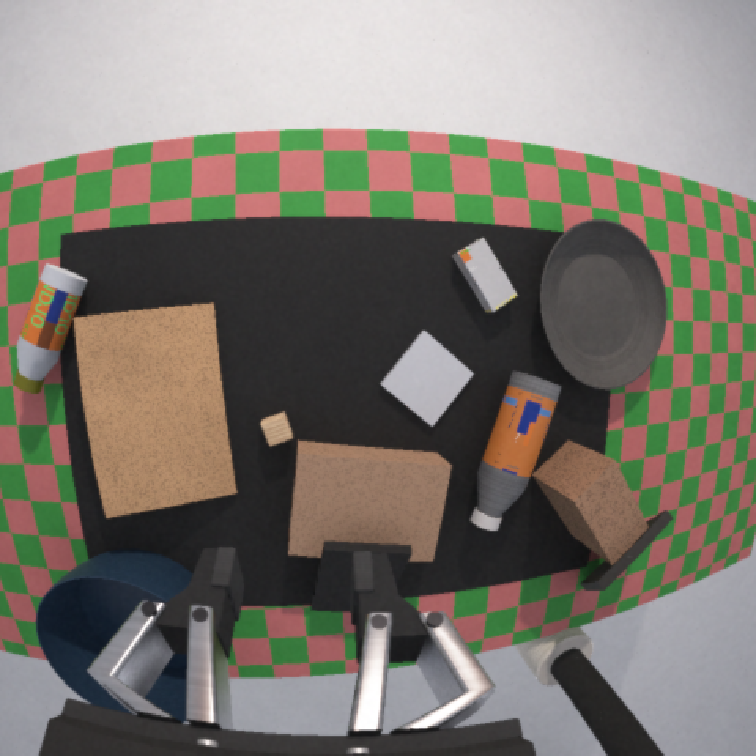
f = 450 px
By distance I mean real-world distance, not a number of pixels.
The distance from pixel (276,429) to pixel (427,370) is 15 centimetres.
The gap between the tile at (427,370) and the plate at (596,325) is 8 centimetres.
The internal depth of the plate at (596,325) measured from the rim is 2 centimetres.
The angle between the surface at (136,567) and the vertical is 7 degrees.
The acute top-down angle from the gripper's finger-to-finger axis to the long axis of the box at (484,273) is 55 degrees.
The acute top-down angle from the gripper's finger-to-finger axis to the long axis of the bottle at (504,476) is 73 degrees.
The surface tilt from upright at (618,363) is 62 degrees.
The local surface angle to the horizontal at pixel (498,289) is 0 degrees.
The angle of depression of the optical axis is 78 degrees.
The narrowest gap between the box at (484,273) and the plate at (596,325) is 2 centimetres.
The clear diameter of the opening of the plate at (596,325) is 18 centimetres.
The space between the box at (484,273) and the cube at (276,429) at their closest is 21 centimetres.
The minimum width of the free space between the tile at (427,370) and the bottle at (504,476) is 4 centimetres.
